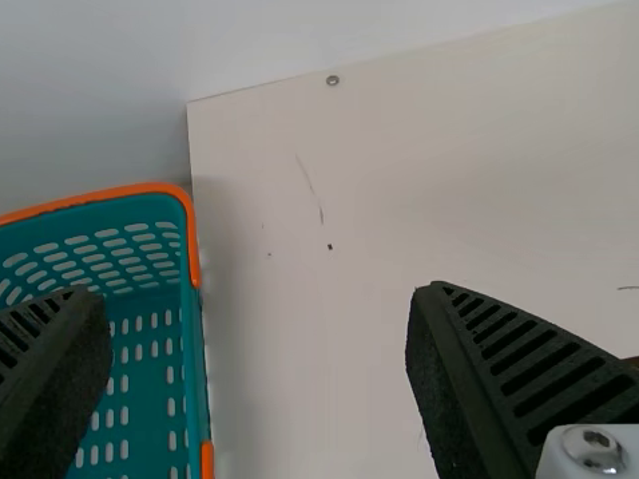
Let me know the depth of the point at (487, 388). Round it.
3 in.

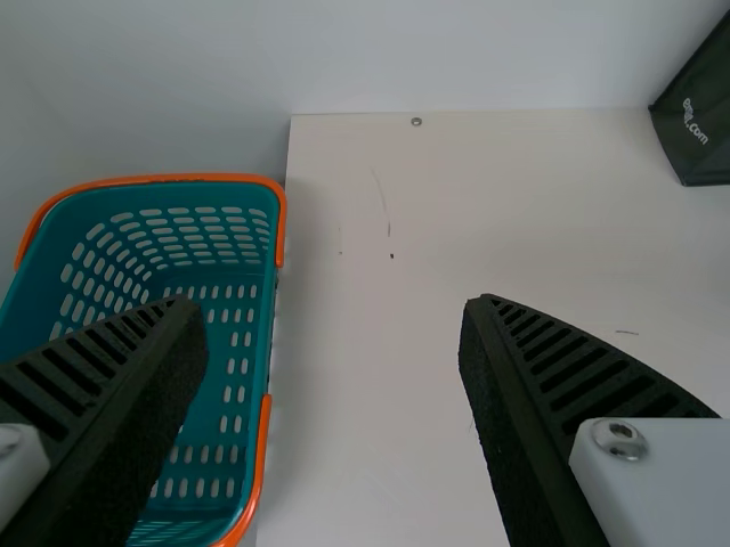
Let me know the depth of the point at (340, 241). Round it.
20 in.

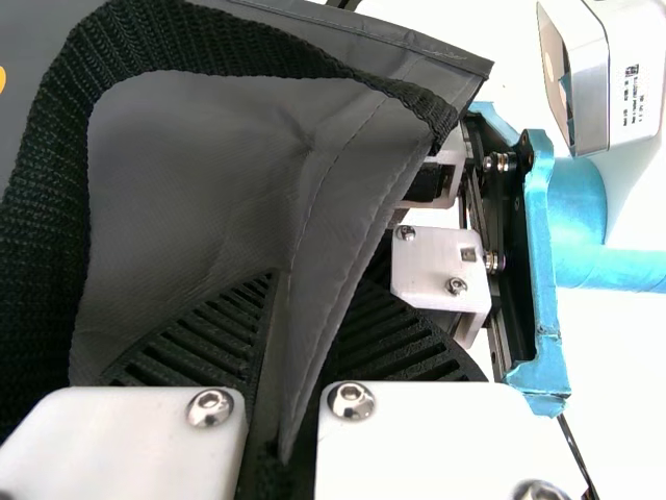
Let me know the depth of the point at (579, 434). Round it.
20 in.

